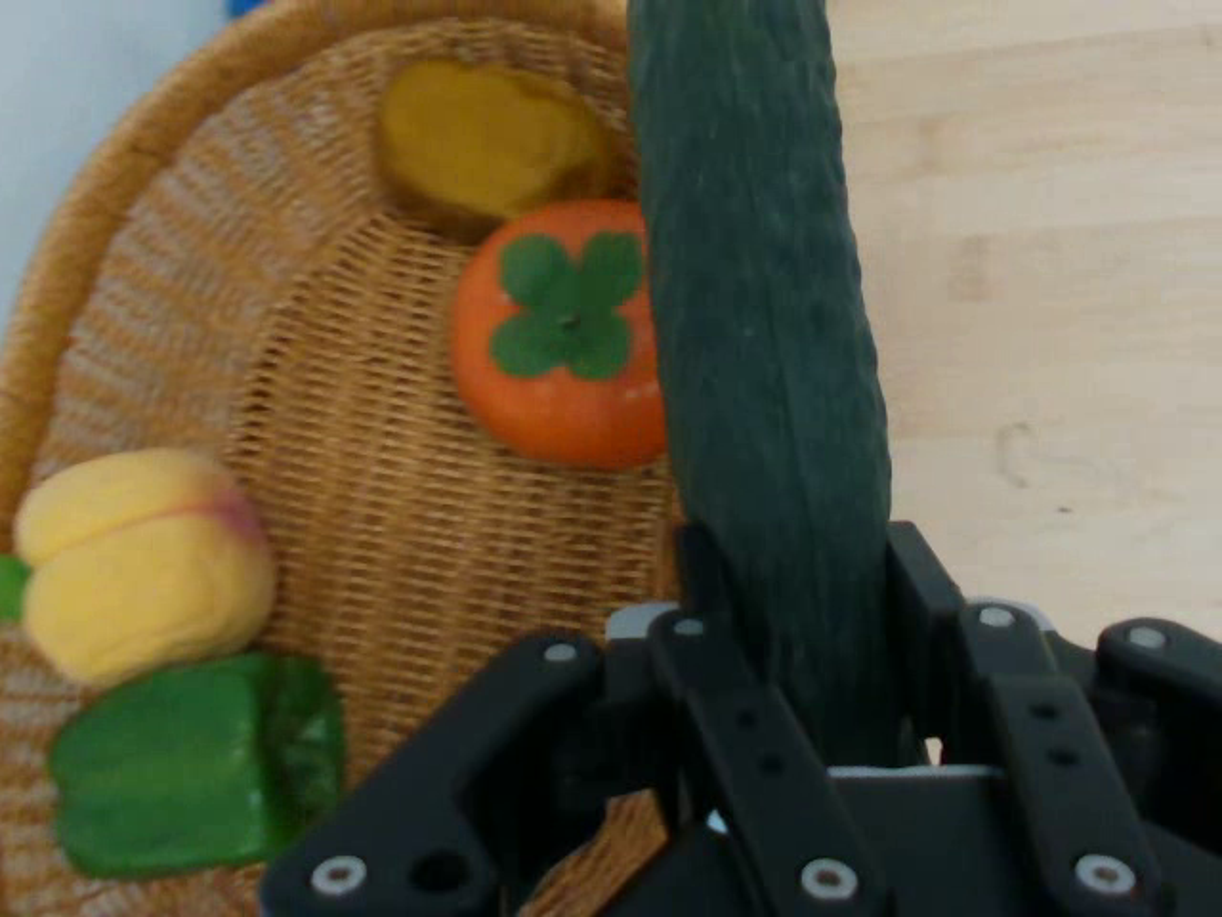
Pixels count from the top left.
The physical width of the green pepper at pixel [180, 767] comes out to 6.0cm.
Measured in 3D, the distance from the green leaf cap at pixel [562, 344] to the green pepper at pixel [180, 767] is 16.6cm.
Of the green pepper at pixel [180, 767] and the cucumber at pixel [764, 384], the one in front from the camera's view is the cucumber.
